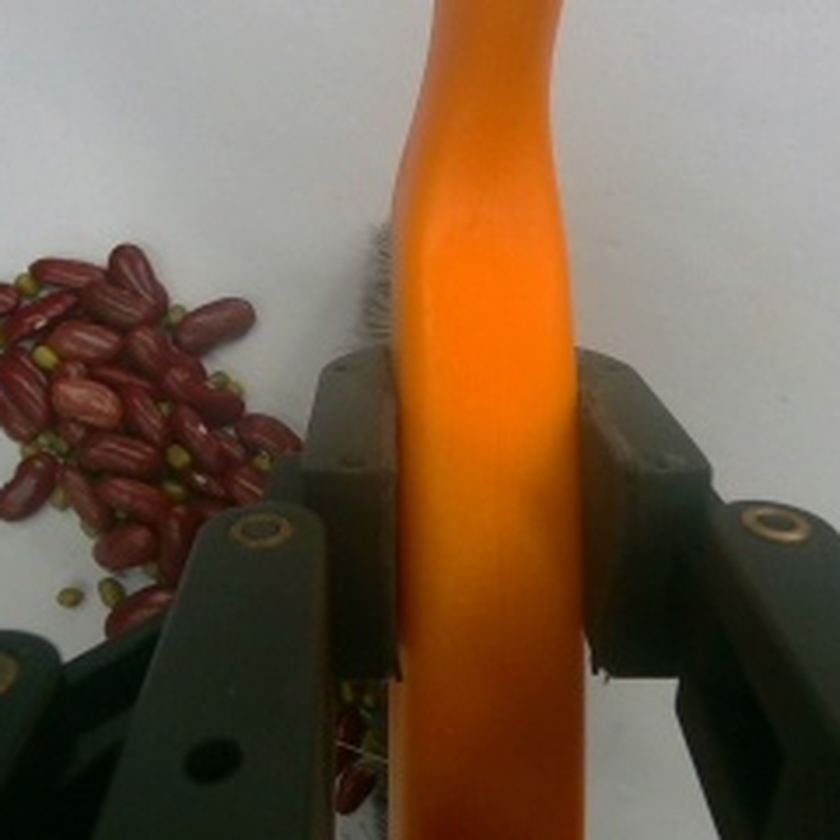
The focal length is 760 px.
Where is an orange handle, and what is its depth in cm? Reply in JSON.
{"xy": [484, 698], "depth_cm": 8.1}
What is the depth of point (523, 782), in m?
0.08
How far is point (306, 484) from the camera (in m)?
0.08
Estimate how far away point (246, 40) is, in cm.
16.9
